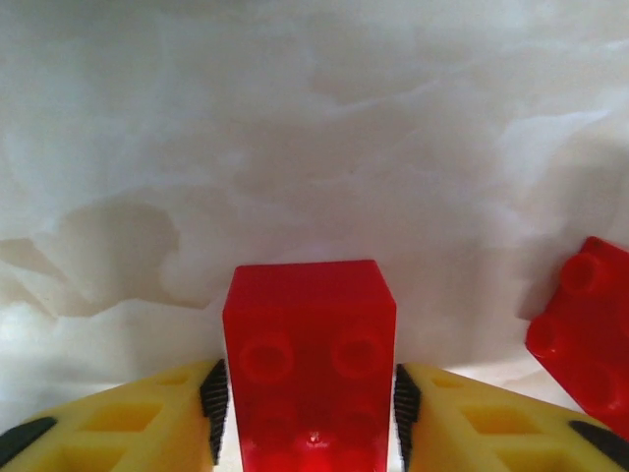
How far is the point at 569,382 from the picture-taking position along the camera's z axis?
0.260 ft

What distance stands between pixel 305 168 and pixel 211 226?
0.023 meters

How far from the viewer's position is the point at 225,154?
3.04 inches

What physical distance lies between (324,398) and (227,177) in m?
0.048

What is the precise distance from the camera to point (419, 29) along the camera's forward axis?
0.231ft

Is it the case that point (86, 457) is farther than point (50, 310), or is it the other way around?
point (50, 310)

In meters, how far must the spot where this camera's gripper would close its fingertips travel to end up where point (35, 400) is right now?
0.070

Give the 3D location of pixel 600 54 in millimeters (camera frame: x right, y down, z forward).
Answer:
(56, -35, 73)

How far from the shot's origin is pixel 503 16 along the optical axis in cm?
7.0

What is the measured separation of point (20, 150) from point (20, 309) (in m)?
0.037

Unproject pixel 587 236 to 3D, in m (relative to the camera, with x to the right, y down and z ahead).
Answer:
(0.063, -0.001, 0.087)

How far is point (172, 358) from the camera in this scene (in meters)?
0.094

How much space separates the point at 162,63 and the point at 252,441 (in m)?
0.074

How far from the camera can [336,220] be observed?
0.083 metres

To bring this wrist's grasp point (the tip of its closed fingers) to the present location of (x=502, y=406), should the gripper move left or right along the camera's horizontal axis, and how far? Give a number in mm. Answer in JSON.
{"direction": "right", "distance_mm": 34}

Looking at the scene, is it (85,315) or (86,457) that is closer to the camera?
(86,457)

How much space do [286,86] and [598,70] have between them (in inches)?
2.38

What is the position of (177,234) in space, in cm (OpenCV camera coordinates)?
(-2.8, -0.1, 8.3)

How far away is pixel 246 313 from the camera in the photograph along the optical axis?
0.068 metres

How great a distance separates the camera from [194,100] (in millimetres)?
73

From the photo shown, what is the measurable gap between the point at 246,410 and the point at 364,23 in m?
0.076

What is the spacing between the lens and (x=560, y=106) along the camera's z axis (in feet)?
0.251

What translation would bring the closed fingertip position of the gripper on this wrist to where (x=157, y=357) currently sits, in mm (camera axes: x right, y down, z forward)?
(-37, -5, 0)

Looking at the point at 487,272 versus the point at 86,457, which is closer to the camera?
the point at 86,457
